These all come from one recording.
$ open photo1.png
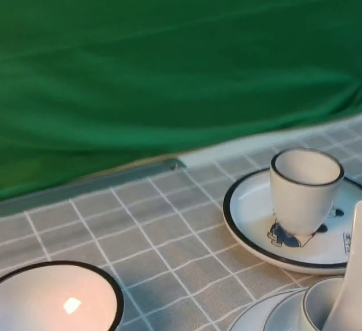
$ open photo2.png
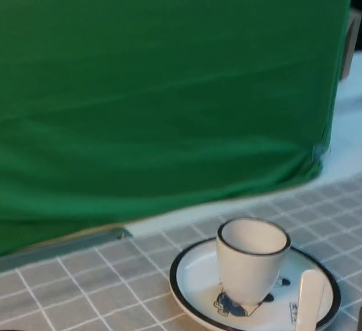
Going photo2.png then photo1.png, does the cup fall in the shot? No
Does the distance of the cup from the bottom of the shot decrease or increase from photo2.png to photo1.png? Increase
